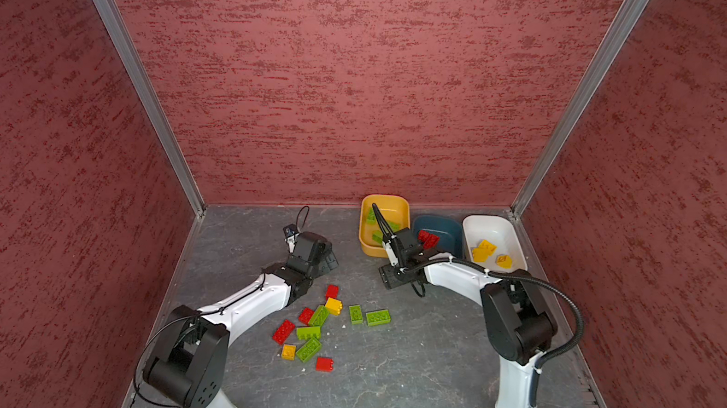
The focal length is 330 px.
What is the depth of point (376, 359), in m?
0.881
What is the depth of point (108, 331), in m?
0.799
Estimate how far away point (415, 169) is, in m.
1.136
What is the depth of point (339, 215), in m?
1.218
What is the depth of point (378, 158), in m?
1.103
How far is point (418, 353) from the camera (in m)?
0.897
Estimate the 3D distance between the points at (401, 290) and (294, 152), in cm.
55.9
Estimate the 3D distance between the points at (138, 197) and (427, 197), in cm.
93.1
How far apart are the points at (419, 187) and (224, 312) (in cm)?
88.1
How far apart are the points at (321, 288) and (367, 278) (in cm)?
14.9
